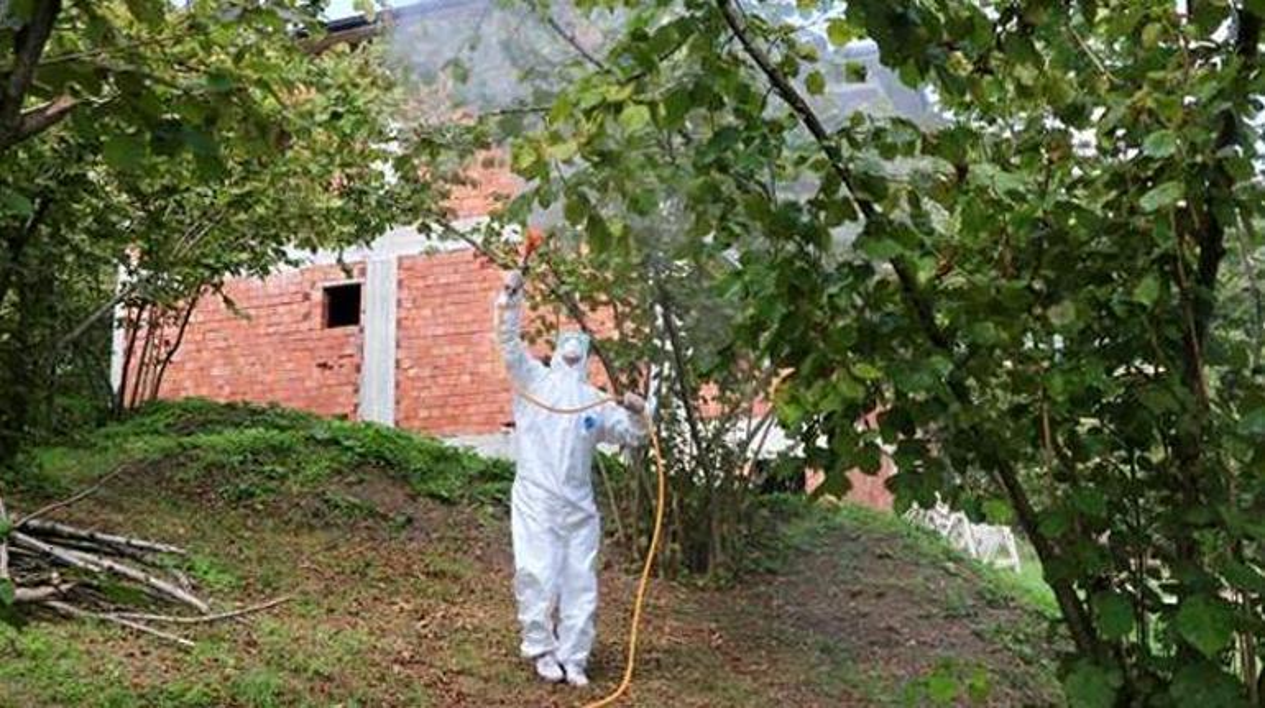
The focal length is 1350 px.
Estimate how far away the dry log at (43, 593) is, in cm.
478.9
